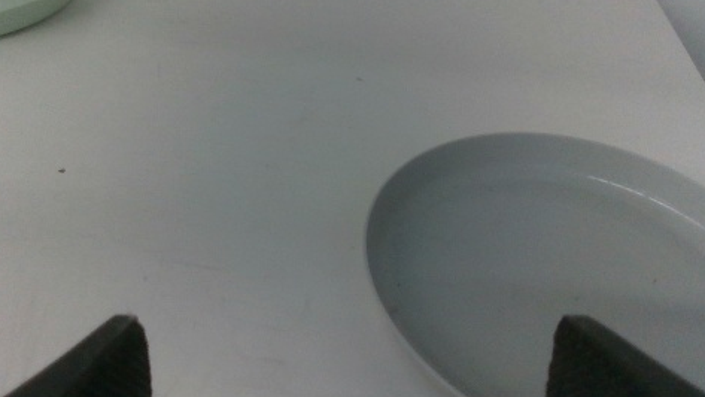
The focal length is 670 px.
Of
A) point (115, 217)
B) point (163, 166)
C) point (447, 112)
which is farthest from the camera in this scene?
point (447, 112)

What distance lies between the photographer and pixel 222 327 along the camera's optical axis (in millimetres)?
272

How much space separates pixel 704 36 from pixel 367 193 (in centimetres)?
43.2

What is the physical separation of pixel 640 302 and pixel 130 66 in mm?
313

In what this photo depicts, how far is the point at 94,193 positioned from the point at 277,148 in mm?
98

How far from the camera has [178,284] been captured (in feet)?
0.942

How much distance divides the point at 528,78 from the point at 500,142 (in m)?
0.108

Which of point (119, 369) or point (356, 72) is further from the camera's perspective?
point (356, 72)

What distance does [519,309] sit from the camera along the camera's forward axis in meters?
0.290

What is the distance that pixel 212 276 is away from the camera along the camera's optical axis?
0.958 feet

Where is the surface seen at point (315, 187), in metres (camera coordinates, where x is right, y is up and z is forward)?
(-0.019, 0.006, 0.344)

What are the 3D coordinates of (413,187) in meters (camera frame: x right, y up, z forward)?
(0.030, 0.006, 0.335)

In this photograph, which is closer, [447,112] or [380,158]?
[380,158]

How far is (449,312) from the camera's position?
28.5 cm

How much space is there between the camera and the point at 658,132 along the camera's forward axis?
412mm

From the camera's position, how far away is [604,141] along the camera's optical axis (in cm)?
40.0

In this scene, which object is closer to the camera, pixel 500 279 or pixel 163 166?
pixel 500 279

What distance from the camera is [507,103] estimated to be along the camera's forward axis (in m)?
0.421

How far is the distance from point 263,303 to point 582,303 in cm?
13.6

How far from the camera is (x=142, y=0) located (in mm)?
481

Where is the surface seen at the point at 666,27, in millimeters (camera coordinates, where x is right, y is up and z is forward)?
(240, 131, 527)

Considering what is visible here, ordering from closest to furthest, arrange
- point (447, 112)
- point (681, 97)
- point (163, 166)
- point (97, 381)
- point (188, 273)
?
point (97, 381), point (188, 273), point (163, 166), point (447, 112), point (681, 97)

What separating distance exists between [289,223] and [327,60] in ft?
0.516
